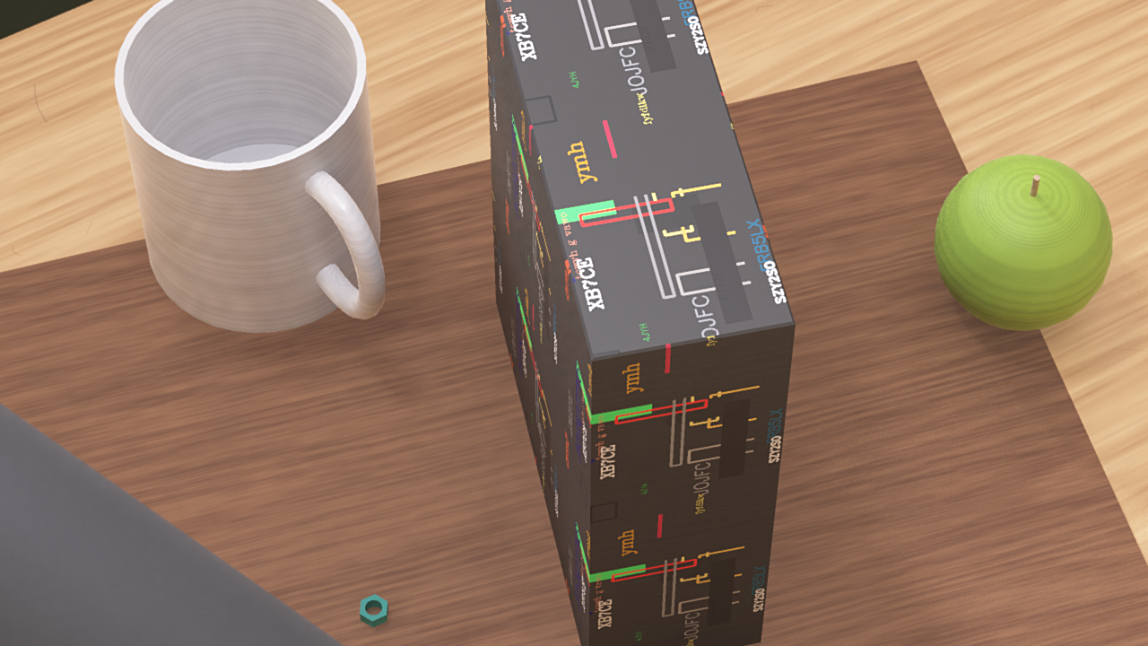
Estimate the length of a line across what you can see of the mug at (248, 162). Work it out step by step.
True size ≈ 8.9 cm
Edges: (132, 173), (373, 152)
Size in the image = √((373 - 132)² + (173 - 152)²) = 242 px
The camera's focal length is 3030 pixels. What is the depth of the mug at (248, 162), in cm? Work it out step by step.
Distance from the camera = focal length · true size / size in the image = 3030 · 8.9 / 242 = 111.4 cm
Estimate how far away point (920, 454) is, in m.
1.131
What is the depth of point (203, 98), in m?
1.173
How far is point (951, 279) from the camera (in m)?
1.138
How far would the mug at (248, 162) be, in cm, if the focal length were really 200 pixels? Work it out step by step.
Distance from the camera = focal length · true size / size in the image = 200 · 8.9 / 242 = 7.4 cm
